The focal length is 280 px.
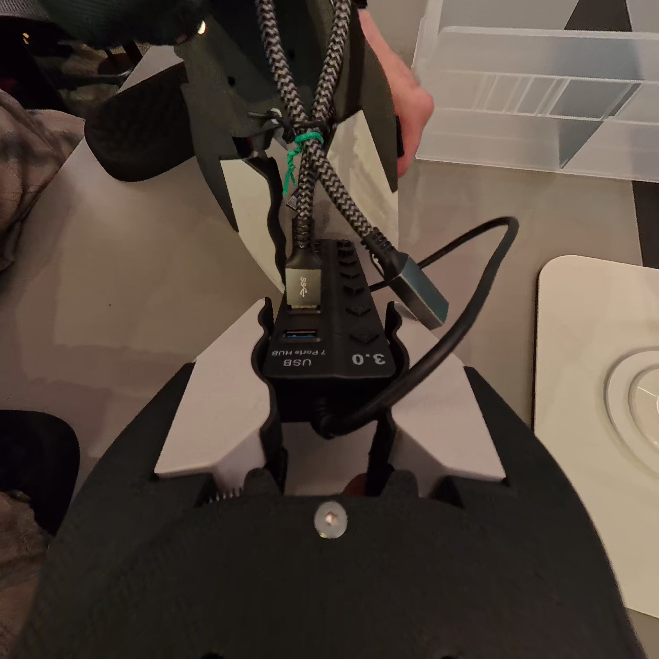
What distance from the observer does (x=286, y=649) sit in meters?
0.037

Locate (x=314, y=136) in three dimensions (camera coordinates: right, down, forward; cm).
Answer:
(-0.6, -7.1, 10.1)

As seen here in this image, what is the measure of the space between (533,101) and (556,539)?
0.281 meters

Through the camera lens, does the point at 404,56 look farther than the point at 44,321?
Yes

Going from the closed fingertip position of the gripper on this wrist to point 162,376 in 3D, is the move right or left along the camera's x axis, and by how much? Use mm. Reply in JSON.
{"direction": "left", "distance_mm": 132}

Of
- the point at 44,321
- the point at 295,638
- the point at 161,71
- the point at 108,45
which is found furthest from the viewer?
the point at 161,71

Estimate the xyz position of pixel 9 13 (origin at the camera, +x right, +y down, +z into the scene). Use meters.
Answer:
(-0.409, -0.405, 0.354)

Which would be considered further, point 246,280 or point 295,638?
point 246,280

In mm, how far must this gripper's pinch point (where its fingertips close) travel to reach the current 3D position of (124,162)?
288

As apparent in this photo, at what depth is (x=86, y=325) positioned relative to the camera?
239mm

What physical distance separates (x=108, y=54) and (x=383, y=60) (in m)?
2.399

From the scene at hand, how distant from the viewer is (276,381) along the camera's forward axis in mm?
89

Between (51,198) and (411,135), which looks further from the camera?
(51,198)

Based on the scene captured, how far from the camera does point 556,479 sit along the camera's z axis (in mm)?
60

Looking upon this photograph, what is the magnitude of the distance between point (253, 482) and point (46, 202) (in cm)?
40.3

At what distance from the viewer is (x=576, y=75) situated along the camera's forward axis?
0.185 meters

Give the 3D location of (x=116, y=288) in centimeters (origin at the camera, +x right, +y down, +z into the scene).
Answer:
(-19.3, -3.7, 25.0)

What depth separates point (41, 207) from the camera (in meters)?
0.290

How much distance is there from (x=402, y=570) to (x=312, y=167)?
0.386ft

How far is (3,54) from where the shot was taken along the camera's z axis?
418mm

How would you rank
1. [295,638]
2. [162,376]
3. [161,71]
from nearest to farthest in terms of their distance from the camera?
[295,638], [162,376], [161,71]

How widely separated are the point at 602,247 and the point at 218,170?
0.300m

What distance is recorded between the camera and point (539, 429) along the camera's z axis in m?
0.184

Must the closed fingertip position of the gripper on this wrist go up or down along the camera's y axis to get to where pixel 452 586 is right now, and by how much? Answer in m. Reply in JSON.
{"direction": "down", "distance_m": 0.054}

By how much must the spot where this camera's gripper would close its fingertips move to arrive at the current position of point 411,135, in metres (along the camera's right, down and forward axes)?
(0.046, -0.096, 0.005)

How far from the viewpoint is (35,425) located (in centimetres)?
20.0

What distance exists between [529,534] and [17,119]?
1.894ft
